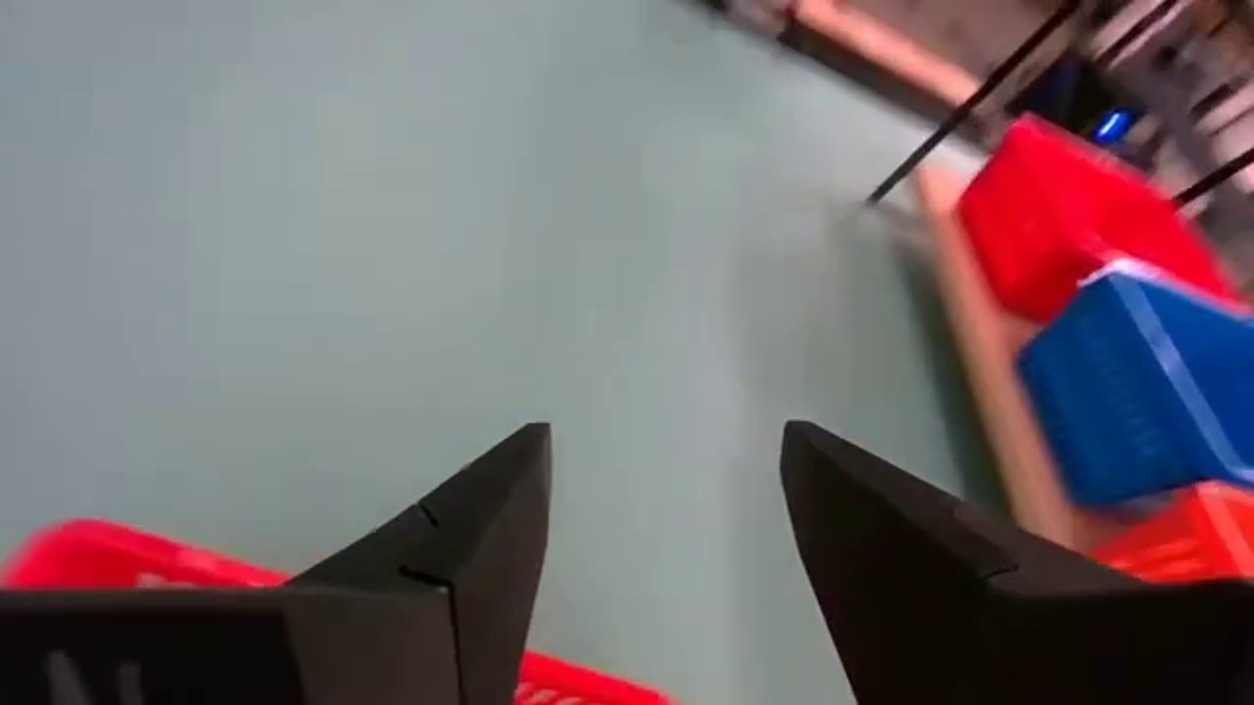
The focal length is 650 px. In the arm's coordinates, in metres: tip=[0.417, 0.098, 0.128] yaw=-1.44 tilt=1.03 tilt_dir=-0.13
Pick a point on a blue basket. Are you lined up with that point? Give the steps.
Blue basket: pixel (1139, 365)
Spot straight below the gripper: (501, 613)
Gap right in the picture ≈ 0.250 m
Gap up in the picture ≈ 0.107 m
Picture right, in the arm's axes = (cos(yaw), sin(yaw)) = (cos(-1.44), sin(-1.44)) = (0.130, -0.991)
Picture up, in the arm's axes = (-sin(yaw), cos(yaw)) = (0.991, 0.130)
Move = gap right × picture right + gap up × picture up = 0.250 × (0.130, -0.991) + 0.107 × (0.991, 0.130) = (0.139, -0.234) m
New position = tip + move = (0.417, 0.098) + (0.139, -0.234) = (0.556, -0.136) m
Distance to move = √(0.139² + (-0.234)²) = 0.272 m
Lined up (within 0.02 m)? 0.272 ≥ 0.02, so no
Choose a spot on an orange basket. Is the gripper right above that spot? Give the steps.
Orange basket: pixel (1186, 547)
Spot straight below the gripper: (501, 613)
Gap right in the picture ≈ 0.248 m
Gap up in the picture ≈ 0.032 m
Picture right, in the arm's axes = (cos(yaw), sin(yaw)) = (cos(-1.44), sin(-1.44)) = (0.130, -0.991)
Picture up, in the arm's axes = (-sin(yaw), cos(yaw)) = (0.991, 0.130)
Move = gap right × picture right + gap up × picture up = 0.248 × (0.130, -0.991) + 0.032 × (0.991, 0.130) = (0.064, -0.242) m
New position = tip + move = (0.417, 0.098) + (0.064, -0.242) = (0.481, -0.144) m
Distance to move = √(0.064² + (-0.242)²) = 0.250 m
Lined up (within 0.02 m)? 0.250 ≥ 0.02, so no
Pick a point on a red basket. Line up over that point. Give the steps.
Red basket: pixel (1061, 212)
Spot straight below the gripper: (501, 613)
Gap right in the picture ≈ 0.257 m
Gap up in the picture ≈ 0.206 m
Picture right, in the arm's axes = (cos(yaw), sin(yaw)) = (cos(-1.44), sin(-1.44)) = (0.130, -0.991)
Picture up, in the arm's axes = (-sin(yaw), cos(yaw)) = (0.991, 0.130)
Move = gap right × picture right + gap up × picture up = 0.257 × (0.130, -0.991) + 0.206 × (0.991, 0.130) = (0.238, -0.228) m
New position = tip + move = (0.417, 0.098) + (0.238, -0.228) = (0.655, -0.130) m
Distance to move = √(0.238² + (-0.228)²) = 0.330 m
Lined up already (within 0.02 m)? 0.330 ≥ 0.02, so no
